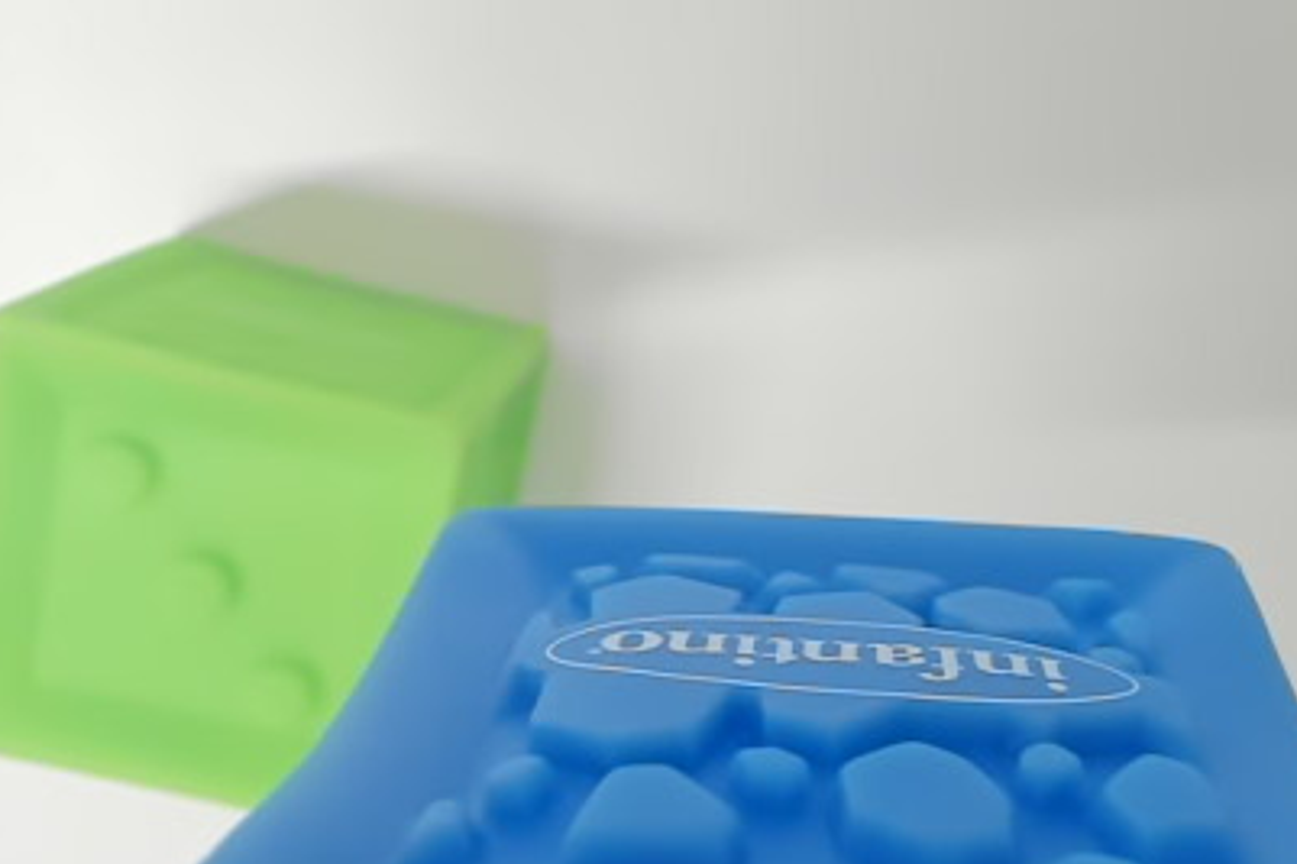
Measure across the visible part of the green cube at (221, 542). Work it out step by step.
Actual size ≈ 7.2 cm
Opposite edges: (168, 785), (282, 266)
Apparent size = √((282 - 168)² + (785 - 266)²) = 531 px
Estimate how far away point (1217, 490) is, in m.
0.241
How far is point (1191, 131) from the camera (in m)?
0.227
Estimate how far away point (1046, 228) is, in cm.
23.0
